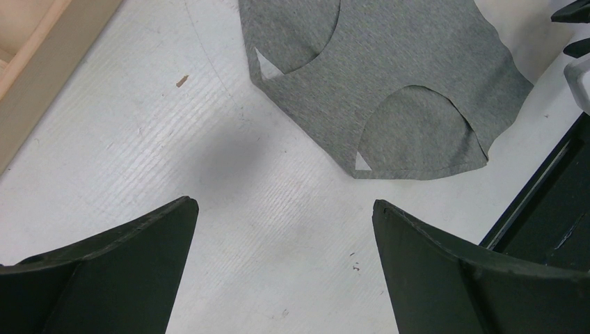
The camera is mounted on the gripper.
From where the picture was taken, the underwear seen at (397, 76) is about 289mm away.
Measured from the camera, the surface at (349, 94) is 279mm away.
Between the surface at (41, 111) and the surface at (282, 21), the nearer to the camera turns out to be the surface at (41, 111).
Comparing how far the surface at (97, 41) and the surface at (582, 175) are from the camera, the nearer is the surface at (97, 41).
